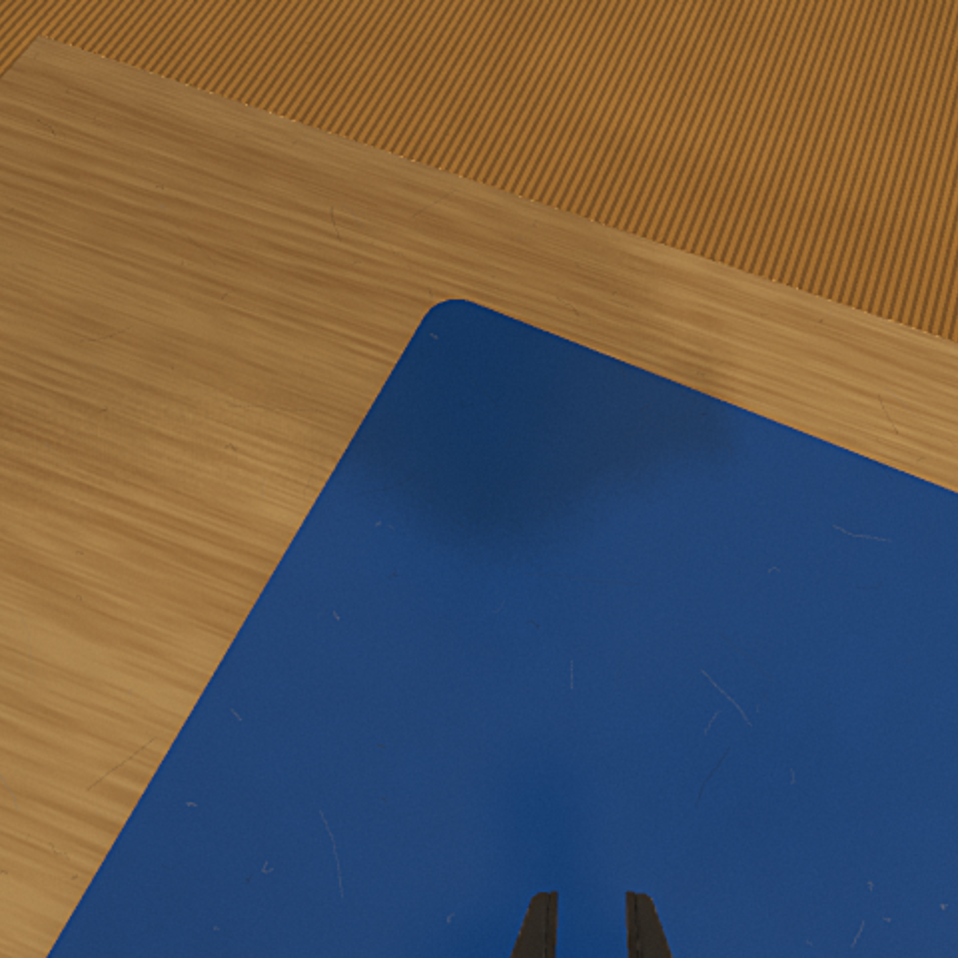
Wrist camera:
How far is it, along the gripper's heading, from the fingertips to the spot at (162, 216)?
Answer: 19.4 cm more.
For alignment with the spot at (98, 162), how should the TCP move sideways and vertically in the tool frame?
Answer: Adjust 17.8 cm left and 13.2 cm up.
Robot, how far forward along the approach axis is the spot at (647, 332) from your fingertips?
Answer: I'd say 17.9 cm.
From what the wrist cam shows, up or down to be dead-on the spot at (162, 216)?
Answer: The gripper should go up.
what sideways move puts the gripper in line with the spot at (162, 216)?
Answer: It comes to 15.1 cm left.
